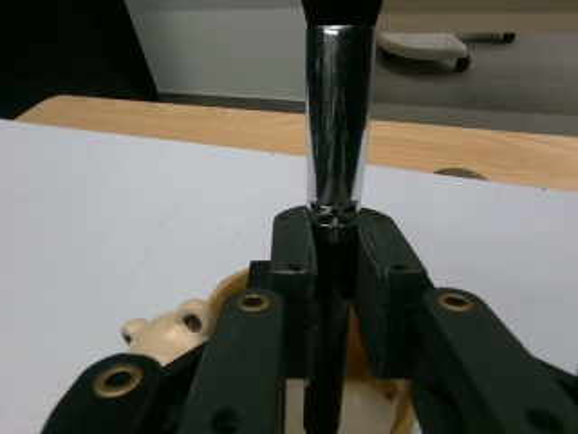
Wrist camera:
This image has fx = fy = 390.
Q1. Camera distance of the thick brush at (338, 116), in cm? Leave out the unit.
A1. 8.3

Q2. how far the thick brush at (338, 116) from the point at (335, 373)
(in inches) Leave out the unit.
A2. 2.4

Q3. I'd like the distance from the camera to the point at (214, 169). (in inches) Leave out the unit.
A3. 13.0

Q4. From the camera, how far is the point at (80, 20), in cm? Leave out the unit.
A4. 123.1

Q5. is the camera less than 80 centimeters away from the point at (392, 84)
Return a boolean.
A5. False

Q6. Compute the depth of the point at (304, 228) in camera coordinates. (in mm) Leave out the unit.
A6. 93

